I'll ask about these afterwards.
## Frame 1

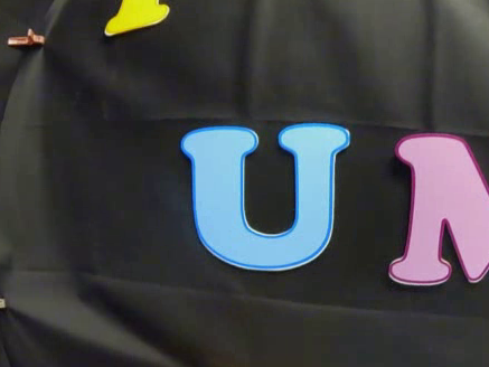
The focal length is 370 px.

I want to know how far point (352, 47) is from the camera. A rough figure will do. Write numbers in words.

sixty-one centimetres

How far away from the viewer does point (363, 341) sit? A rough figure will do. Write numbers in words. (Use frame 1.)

fifty-eight centimetres

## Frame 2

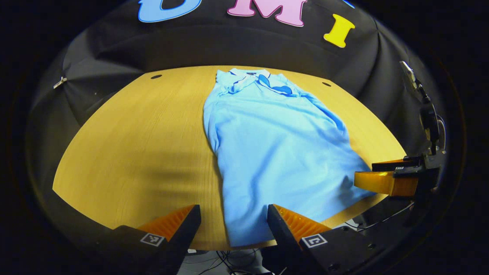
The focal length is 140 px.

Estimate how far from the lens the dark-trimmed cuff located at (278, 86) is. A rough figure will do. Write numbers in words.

forty centimetres

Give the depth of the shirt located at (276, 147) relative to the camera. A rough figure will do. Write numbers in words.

twenty-two centimetres

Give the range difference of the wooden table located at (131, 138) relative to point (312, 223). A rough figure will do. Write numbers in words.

twelve centimetres

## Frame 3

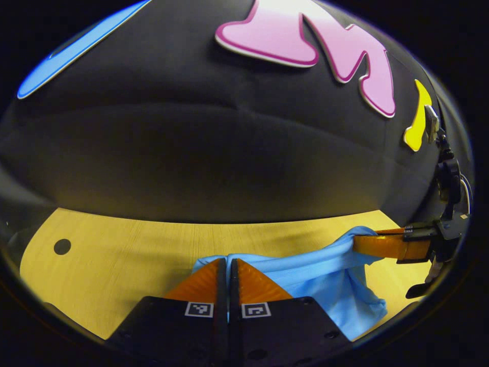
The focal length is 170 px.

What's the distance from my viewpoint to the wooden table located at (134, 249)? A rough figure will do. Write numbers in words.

twenty-one centimetres

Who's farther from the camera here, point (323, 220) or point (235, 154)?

point (323, 220)

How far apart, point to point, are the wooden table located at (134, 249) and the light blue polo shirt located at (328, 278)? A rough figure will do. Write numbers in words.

thirty-three centimetres

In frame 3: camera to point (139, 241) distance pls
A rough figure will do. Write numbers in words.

twenty-four centimetres

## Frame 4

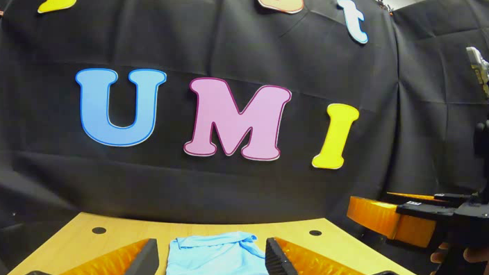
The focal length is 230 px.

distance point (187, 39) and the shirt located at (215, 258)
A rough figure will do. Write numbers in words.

eighty-one centimetres

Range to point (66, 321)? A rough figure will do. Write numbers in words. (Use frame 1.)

sixty-nine centimetres

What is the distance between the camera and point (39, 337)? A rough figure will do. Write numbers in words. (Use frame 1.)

sixty-four centimetres

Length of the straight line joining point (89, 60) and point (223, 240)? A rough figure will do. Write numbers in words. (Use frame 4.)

eighty-six centimetres

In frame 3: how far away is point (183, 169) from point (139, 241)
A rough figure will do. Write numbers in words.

eighteen centimetres

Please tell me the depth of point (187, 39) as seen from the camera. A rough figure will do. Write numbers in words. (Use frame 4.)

sixty-nine centimetres

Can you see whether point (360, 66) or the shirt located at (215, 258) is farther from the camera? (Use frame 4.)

point (360, 66)

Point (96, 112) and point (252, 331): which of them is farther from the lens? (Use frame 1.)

point (96, 112)

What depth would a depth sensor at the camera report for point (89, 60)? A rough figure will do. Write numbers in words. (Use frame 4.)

fifty-nine centimetres

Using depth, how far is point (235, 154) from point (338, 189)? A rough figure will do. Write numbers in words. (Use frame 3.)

twenty-three centimetres

